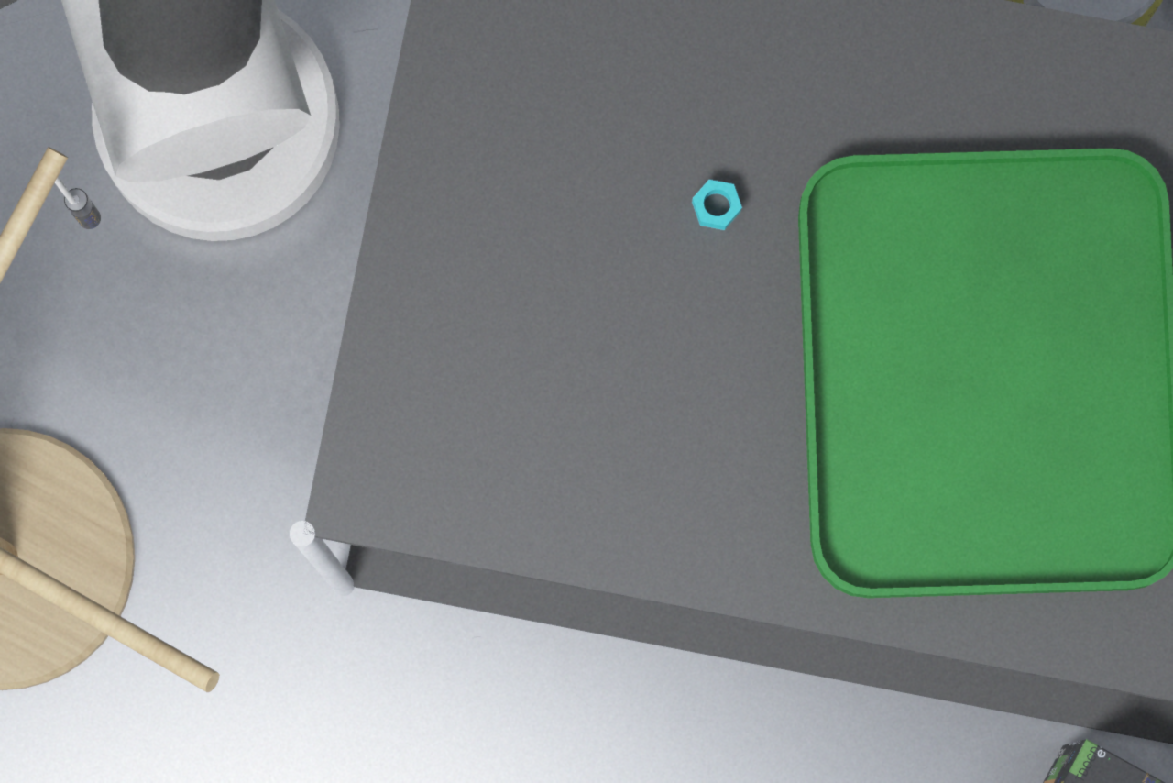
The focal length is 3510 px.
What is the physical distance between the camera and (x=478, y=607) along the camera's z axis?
1.82 metres

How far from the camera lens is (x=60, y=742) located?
5.953 ft

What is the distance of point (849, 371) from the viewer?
5.109 ft

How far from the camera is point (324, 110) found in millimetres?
1824

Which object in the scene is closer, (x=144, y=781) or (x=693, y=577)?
(x=693, y=577)

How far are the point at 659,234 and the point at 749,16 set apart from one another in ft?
0.35

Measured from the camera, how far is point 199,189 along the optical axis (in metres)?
1.82

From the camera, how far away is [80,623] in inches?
71.22

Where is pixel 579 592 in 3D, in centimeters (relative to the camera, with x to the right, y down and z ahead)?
(-0.4, 10.4, 181.7)

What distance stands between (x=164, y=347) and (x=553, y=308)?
0.35 meters

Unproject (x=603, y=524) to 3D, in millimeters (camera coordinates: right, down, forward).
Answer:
(7, 59, 1551)

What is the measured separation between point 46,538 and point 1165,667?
0.60 metres

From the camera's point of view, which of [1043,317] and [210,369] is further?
[210,369]

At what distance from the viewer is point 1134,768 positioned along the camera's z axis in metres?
1.73

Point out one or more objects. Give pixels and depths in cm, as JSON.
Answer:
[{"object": "battery", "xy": [83, 209], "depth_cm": 155.0}, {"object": "nut", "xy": [720, 190], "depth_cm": 156.2}]

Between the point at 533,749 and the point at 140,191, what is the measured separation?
1.158 ft

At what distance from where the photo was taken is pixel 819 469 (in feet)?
5.09
